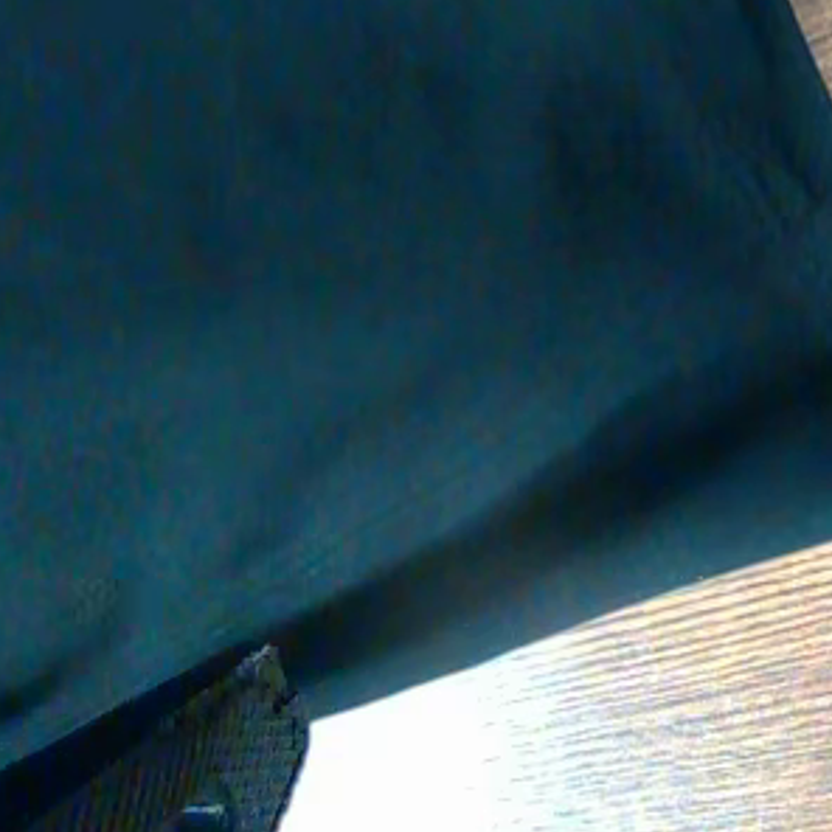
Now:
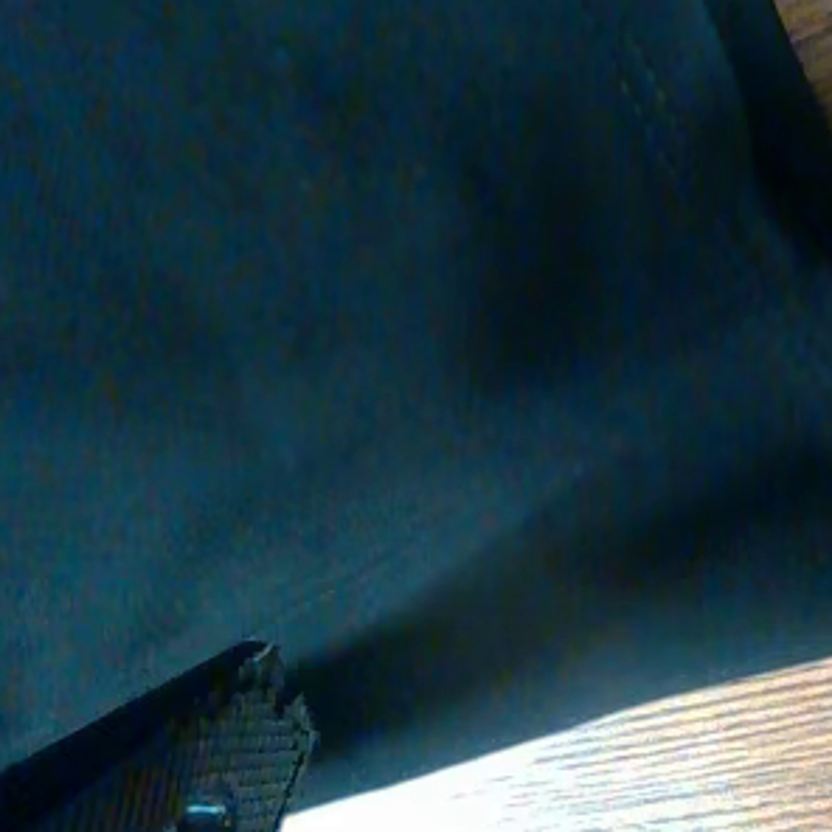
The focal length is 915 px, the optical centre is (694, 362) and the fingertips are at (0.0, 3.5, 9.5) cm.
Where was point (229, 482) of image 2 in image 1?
[336, 406]
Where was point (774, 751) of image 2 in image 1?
[786, 650]
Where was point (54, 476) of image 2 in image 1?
[187, 404]
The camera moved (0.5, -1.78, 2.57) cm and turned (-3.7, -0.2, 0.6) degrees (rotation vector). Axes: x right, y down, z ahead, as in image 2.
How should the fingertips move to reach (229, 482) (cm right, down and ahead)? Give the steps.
Same point in image 1: (336, 406)
Lens distortion: small
Corrected for the turn = (336, 406) rotated by (3.7, 0.2, -0.6) degrees = (340, 351)
Parallax in y = 351 - 482 = -131 px
Pixels from centre = 351 - 362 = -11 px
Depth = (focal length * move down - pixels from centre * move ahead) / parallax = (915 * (-1.78) - (-11) * 2.57) / (-131) = (-1628.7 - (-28.27)) / (-131) = -1600.43 / (-131) = 12.2 cm
Right of the camera = (x - centre x) * depth / focal length = (229 - 694) * 12.2 / 915 = -6.2 cm
Down from the camera = (y - centre y) * depth / focal length = (482 - 362) * 12.2 / 915 = 1.6 cm
From the fingertips = (right, down, depth) - fingertips = (-6.2, 1.6, 12.2) - (0.0, 3.5, 9.5) = (-6.2, -1.9, 2.7) cm
Between the fingers? no
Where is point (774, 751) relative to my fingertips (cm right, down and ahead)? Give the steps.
Same point in image 1: (786, 650)
Lens distortion: small
Corrected for the turn = (786, 650) rotated by (3.7, 0.2, -0.6) degrees = (790, 585)
Parallax in y = 585 - 751 = -166 px
Pixels from centre = 585 - 362 = 223 px
Depth = (focal length * move down - pixels from centre * move ahead) / parallax = (915 * (-1.78) - 223 * 2.57) / (-166) = (-1628.7 - 573.11) / (-166) = -2201.81 / (-166) = 13.3 cm
Right of the camera = (x - centre x) * depth / focal length = (774 - 694) * 13.3 / 915 = 1.2 cm
Down from the camera = (y - centre y) * depth / focal length = (751 - 362) * 13.3 / 915 = 5.7 cm
From the fingertips = (right, down, depth) - fingertips = (1.2, 5.7, 13.3) - (0.0, 3.5, 9.5) = (1.2, 2.2, 3.8) cm
Between the fingers? no
